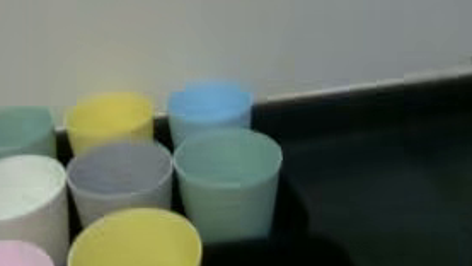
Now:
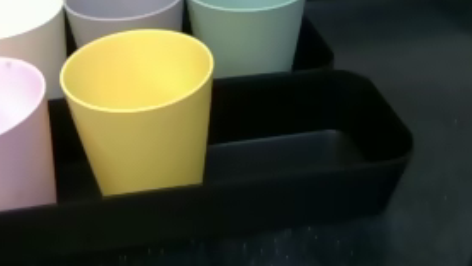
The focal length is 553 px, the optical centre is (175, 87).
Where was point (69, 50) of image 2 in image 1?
[72, 222]
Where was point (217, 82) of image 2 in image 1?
[205, 256]
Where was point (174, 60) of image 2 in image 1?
[166, 245]
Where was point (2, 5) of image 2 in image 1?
[11, 182]
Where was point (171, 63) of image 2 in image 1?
[163, 249]
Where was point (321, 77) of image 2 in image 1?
[298, 244]
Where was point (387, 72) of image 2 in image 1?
[359, 221]
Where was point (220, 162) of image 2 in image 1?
out of view
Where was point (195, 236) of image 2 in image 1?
out of view
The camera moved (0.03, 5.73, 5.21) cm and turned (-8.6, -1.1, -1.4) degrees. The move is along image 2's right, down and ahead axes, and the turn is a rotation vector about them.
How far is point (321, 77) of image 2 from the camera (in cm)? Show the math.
Same point in image 1: (298, 244)
Lens distortion: small
With the camera's turn undone = (298, 244) rotated by (8.6, 1.1, 1.4) degrees = (302, 161)
Disparity in y = 161 − 77 = 84 px
Pixels from centre = 161 − 87 = 74 px
Depth = (focal length × move down − pixels from centre × move ahead) ÷ disparity = (553 × 5.73 − 74 × 5.21) ÷ 84 = (3168.69 − 385.54) ÷ 84 = 2783.15 ÷ 84 = 33.1 cm
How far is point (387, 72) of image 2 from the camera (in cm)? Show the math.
Same point in image 1: (359, 221)
Lens distortion: small
With the camera's turn undone = (359, 221) rotated by (8.6, 1.1, 1.4) degrees = (364, 141)
Disparity in y = 141 − 72 = 69 px
Pixels from centre = 141 − 87 = 54 px
Depth = (focal length × move down − pixels from centre × move ahead) ÷ disparity = (553 × 5.73 − 54 × 5.21) ÷ 69 = (3168.69 − 281.34) ÷ 69 = 2887.35 ÷ 69 = 41.8 cm
